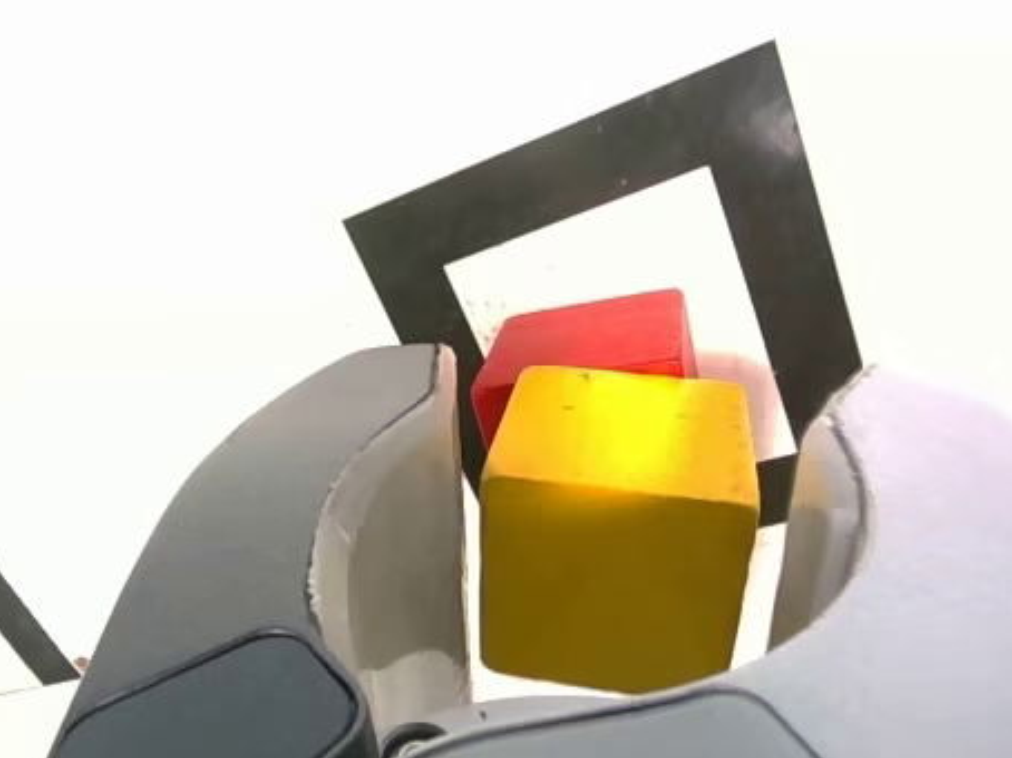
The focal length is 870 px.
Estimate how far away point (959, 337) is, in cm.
18.0
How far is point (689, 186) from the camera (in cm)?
17.9
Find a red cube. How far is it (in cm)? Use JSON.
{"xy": [634, 335], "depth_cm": 17.2}
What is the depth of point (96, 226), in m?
0.217
